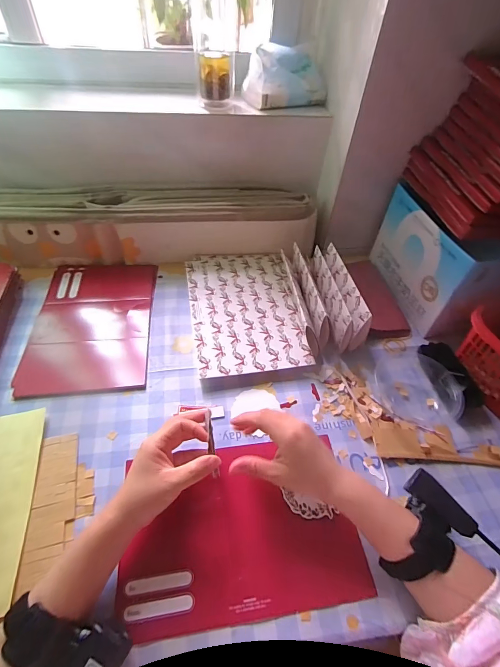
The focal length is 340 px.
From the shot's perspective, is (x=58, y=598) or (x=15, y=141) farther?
(x=15, y=141)

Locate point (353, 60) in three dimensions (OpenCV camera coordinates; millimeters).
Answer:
(156, -412, 516)

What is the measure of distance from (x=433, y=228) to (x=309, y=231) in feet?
0.74

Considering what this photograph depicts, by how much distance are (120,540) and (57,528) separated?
0.336ft

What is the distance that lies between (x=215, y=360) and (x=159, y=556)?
24.7cm

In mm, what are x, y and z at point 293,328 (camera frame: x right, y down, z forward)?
(71, -9, 556)

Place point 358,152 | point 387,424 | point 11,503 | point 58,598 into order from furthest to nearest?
point 358,152, point 387,424, point 11,503, point 58,598

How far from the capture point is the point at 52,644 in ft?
0.89

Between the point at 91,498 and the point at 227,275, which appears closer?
the point at 91,498

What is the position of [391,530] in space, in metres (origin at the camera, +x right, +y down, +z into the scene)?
(0.135, 0.188, 0.326)

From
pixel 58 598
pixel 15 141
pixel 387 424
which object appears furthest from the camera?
pixel 15 141

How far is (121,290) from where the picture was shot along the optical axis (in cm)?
64.9

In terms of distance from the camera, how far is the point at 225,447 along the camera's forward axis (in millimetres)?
440

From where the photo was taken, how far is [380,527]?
33.0 cm

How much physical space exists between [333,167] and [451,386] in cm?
42.0

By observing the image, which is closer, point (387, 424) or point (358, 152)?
point (387, 424)

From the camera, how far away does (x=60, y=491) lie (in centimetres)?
39.5

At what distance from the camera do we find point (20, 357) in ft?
1.68

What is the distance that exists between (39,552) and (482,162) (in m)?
0.71

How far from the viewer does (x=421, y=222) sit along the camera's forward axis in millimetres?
547

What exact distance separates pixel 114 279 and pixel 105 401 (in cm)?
27.1

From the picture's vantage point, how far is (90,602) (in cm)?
30.5

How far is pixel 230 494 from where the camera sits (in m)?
0.40
